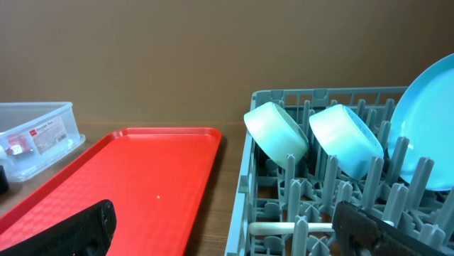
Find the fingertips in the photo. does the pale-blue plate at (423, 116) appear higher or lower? Higher
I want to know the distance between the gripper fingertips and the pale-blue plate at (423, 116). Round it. 16 inches
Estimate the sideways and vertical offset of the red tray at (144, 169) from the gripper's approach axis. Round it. Left 6 inches, down 8 inches
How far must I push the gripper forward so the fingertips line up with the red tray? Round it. 12 inches
